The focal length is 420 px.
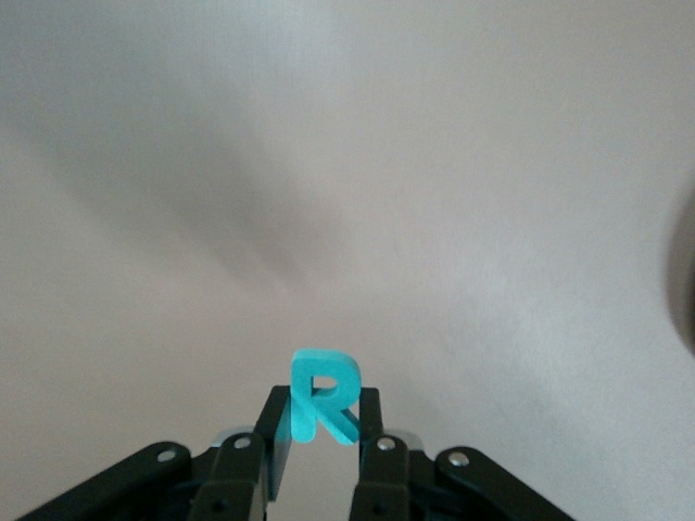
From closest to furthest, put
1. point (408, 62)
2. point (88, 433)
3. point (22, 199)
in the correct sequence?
point (408, 62)
point (22, 199)
point (88, 433)

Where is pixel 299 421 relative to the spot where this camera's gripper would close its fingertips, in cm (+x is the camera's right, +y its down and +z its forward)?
(-0.8, -0.7, -1.7)

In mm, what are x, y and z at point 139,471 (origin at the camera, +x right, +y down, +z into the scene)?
(-52, 51, 102)

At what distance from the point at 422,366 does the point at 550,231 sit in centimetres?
11.7

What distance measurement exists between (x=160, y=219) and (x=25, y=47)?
0.12m

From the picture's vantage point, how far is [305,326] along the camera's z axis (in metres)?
0.27

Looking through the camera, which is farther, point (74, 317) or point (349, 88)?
point (74, 317)

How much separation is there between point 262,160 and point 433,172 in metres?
0.10

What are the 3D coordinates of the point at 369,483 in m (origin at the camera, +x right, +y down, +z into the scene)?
(0.004, 0.049, 0.094)

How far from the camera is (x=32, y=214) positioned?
262mm

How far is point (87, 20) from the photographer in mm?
238

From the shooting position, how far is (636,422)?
0.28 m

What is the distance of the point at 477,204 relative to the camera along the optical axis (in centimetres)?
25.6

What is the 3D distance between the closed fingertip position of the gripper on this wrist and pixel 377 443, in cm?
5.1

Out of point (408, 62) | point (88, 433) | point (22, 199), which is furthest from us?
point (88, 433)

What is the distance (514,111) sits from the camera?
244 millimetres

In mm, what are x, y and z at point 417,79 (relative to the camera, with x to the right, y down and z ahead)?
(38, -107, 242)

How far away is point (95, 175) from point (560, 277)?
0.30m

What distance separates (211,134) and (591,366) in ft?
0.93

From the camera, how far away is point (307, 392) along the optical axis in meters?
0.14

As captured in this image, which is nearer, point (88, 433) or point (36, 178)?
point (36, 178)

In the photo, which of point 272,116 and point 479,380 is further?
point 479,380

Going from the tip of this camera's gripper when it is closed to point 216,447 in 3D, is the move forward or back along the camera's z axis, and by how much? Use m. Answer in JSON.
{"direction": "back", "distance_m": 0.043}

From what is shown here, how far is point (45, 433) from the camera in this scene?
295 mm

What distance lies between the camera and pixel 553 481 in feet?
0.97

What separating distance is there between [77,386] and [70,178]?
141 millimetres

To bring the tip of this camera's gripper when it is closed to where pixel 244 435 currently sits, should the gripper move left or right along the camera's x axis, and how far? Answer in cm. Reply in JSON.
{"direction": "left", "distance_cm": 2.0}
